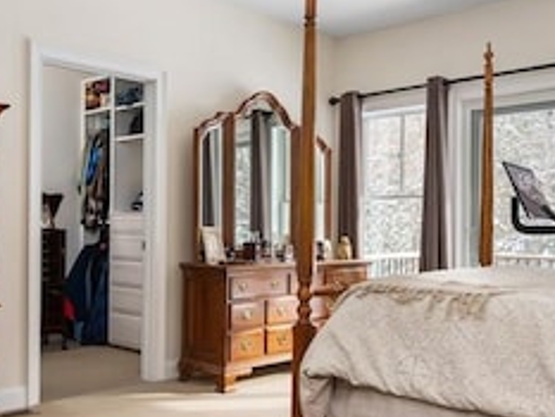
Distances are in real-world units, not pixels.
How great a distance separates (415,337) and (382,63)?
12.2 ft

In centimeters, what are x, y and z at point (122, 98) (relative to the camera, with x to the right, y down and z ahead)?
(-115, -80, 543)

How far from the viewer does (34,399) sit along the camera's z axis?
158 inches

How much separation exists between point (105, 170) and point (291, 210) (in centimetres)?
179

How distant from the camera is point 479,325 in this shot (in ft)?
7.51

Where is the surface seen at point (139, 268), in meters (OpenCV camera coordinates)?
(-1.08, 0.47, 5.70)

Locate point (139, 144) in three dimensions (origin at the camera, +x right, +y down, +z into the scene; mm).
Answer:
(-1015, -466, 5369)

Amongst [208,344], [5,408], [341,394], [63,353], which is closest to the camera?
[341,394]

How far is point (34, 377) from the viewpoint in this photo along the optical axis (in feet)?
13.2

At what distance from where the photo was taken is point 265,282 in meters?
4.84

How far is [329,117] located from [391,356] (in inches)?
151

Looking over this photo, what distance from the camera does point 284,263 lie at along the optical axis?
5.00 metres

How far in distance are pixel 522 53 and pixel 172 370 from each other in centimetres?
316

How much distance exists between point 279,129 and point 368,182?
94 centimetres

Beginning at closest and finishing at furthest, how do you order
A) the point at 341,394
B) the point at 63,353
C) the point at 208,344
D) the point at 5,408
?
the point at 341,394 → the point at 5,408 → the point at 208,344 → the point at 63,353

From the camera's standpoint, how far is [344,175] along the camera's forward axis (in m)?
5.83

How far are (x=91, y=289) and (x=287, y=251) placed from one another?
1886 mm

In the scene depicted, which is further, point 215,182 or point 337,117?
point 337,117

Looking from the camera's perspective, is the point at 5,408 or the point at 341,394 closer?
the point at 341,394

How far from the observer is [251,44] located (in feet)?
17.8

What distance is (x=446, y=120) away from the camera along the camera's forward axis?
5332 millimetres

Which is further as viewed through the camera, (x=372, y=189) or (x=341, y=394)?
(x=372, y=189)

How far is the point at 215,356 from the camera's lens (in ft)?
15.2
